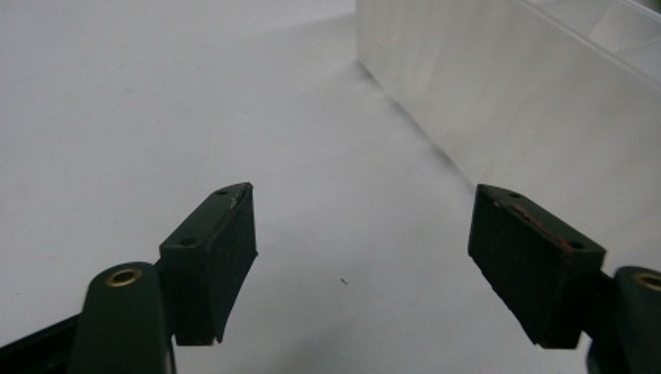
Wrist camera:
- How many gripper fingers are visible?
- Two fingers
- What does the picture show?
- Two dark gripper fingers are open above a plain pale surface, with a whitish divided container at the upper right.
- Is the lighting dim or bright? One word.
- Dim
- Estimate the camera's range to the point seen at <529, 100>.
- 124 millimetres or so.
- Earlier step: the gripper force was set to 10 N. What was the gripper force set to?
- 10 N
